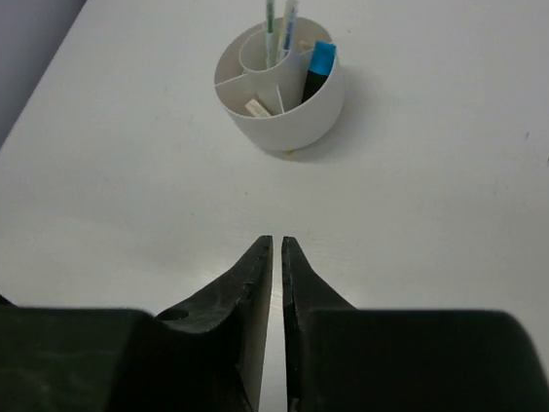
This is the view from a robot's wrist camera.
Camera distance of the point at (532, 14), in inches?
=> Approximately 17.9 inches
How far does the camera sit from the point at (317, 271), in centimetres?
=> Approximately 42.4 centimetres
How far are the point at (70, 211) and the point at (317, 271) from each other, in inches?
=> Approximately 15.3 inches
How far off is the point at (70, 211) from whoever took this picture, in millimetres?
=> Approximately 576 millimetres
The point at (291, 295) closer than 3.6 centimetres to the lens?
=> No
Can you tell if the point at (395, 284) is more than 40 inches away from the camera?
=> No
